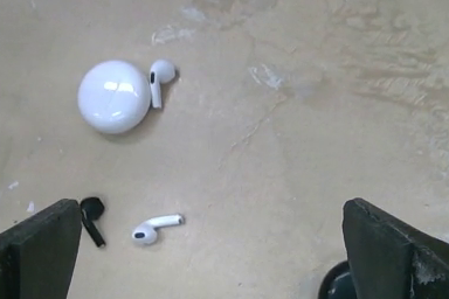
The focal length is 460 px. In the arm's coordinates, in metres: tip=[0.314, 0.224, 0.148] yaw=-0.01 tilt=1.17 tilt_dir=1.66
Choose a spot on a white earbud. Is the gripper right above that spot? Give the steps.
White earbud: pixel (145, 233)
Going straight down, the gripper lands at: (262, 244)
Offset right in the image ≈ -0.069 m
Offset up in the image ≈ 0.007 m
Image right, in the arm's axes = (cos(yaw), sin(yaw)) = (cos(-0.01), sin(-0.01)) = (1.000, -0.010)
Image up, in the arm's axes = (-sin(yaw), cos(yaw)) = (0.010, 1.000)
Move = offset right * image right + offset up * image up = -0.069 * (1.000, -0.010) + 0.007 * (0.010, 1.000) = (-0.069, 0.008) m
Target = tip + move = (0.314, 0.224) + (-0.069, 0.008) = (0.245, 0.232) m
Length of the move = sqrt((-0.069)^2 + 0.008^2) = 0.069 m
Lined up (within 0.02 m)? 0.069 >= 0.02, so no
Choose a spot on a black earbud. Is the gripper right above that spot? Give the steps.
Black earbud: pixel (91, 206)
Going straight down, the gripper lands at: (262, 244)
Offset right in the image ≈ -0.107 m
Offset up in the image ≈ 0.026 m
Image right, in the arm's axes = (cos(yaw), sin(yaw)) = (cos(-0.01), sin(-0.01)) = (1.000, -0.010)
Image up, in the arm's axes = (-sin(yaw), cos(yaw)) = (0.010, 1.000)
Move = offset right * image right + offset up * image up = -0.107 * (1.000, -0.010) + 0.026 * (0.010, 1.000) = (-0.107, 0.027) m
Target = tip + move = (0.314, 0.224) + (-0.107, 0.027) = (0.207, 0.251) m
Length of the move = sqrt((-0.107)^2 + 0.027^2) = 0.110 m
Lined up (within 0.02 m)? 0.110 >= 0.02, so no
